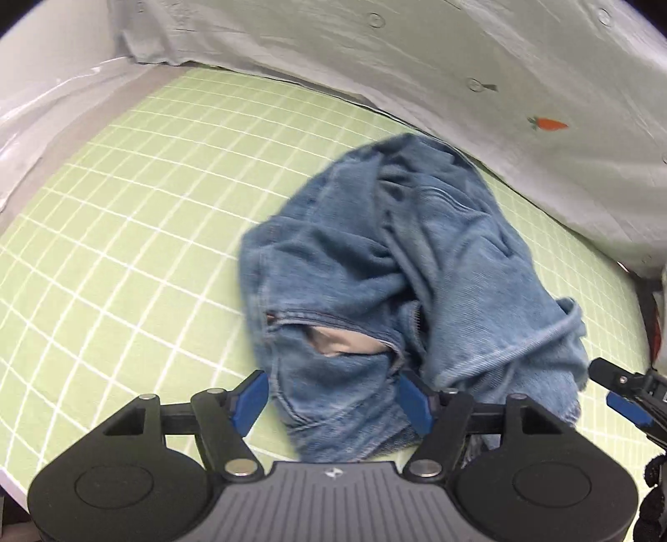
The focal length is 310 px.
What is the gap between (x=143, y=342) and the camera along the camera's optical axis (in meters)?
0.209

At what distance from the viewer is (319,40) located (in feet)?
1.267

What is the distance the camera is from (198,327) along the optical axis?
8.92 inches

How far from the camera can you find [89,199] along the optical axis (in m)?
0.250

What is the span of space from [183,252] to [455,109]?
18.91 inches

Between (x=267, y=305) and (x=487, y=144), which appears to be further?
(x=487, y=144)

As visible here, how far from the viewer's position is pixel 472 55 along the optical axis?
1.048 ft

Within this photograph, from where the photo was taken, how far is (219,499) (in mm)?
49

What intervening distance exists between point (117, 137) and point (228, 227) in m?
0.249

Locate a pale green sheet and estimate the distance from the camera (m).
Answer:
(138, 234), 0.248 m

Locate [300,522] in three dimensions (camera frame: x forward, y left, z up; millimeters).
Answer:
(45, 5, -39)

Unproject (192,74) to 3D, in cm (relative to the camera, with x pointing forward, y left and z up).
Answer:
(41.8, 25.6, 42.6)

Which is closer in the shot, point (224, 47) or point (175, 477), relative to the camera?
point (175, 477)

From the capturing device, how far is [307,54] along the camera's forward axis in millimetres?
417

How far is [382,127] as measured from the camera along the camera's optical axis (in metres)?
0.441

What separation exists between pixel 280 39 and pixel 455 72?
1.007 ft

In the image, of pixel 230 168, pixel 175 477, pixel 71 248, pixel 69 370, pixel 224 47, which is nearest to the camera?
pixel 175 477

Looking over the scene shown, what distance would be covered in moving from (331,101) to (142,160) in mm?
324
